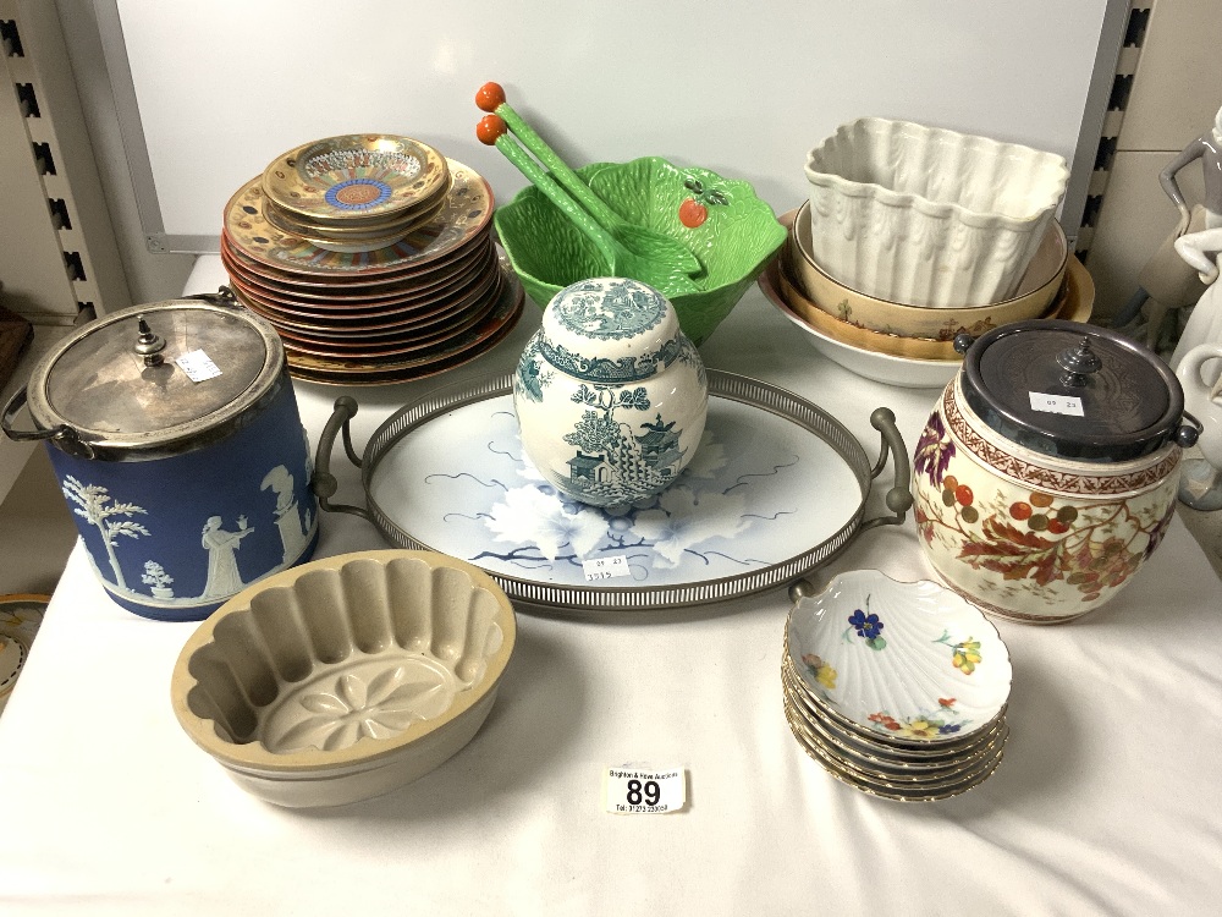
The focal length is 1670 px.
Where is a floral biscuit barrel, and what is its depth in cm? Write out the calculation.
Pixel: (1049, 470)
Edges: (990, 611), (1107, 333)
Apparent span = sqrt((1107 - 990)^2 + (611 - 333)^2) = 302 px
Real span: about 17.3 cm
Distance = focal length * real span / apparent span = 1670 * 17.3 / 302 = 95.7 cm
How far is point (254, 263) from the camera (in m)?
1.137
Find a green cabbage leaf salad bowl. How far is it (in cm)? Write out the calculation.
Pixel: (659, 208)
Edges: (497, 228), (783, 240)
Apparent span = sqrt((783 - 497)^2 + (240 - 228)^2) = 286 px
Real span: about 21.0 cm
Distance = focal length * real span / apparent span = 1670 * 21.0 / 286 = 122.6 cm
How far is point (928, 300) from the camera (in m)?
1.122
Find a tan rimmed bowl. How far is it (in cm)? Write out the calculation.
Pixel: (346, 675)
Edges: (182, 726), (512, 621)
Apparent span = sqrt((512 - 182)^2 + (726 - 621)^2) = 346 px
Real span: about 20.1 cm
Distance = focal length * real span / apparent span = 1670 * 20.1 / 346 = 97.0 cm
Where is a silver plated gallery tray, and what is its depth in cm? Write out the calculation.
Pixel: (661, 541)
Edges: (319, 492), (911, 501)
Apparent span = sqrt((911 - 319)^2 + (501 - 492)^2) = 592 px
Real span: about 37.8 cm
Distance = focal length * real span / apparent span = 1670 * 37.8 / 592 = 106.6 cm
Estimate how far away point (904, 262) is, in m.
1.110
